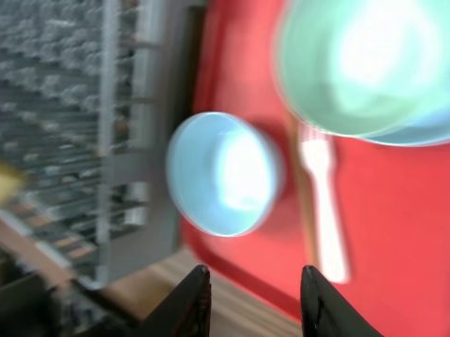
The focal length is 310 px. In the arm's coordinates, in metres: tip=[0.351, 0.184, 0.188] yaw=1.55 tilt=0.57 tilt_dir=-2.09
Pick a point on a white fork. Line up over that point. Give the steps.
White fork: pixel (317, 150)
Spot straight below the gripper: (366, 175)
Error right in the image ≈ -0.041 m
Error up in the image ≈ 0.021 m
Image right, in the arm's axes = (cos(yaw), sin(yaw)) = (cos(1.55), sin(1.55)) = (0.021, 1.000)
Image up, in the arm's axes = (-sin(yaw), cos(yaw)) = (-1.000, 0.021)
Move = error right × image right + error up × image up = -0.041 × (0.021, 1.000) + 0.021 × (-1.000, 0.021) = (-0.022, -0.041) m
Goal = tip + move = (0.351, 0.184) + (-0.022, -0.041) = (0.329, 0.143) m
Length of the move = √((-0.022)² + (-0.041)²) = 0.047 m
Lined up before moving (within 0.02 m)? 0.047 ≥ 0.02, so no
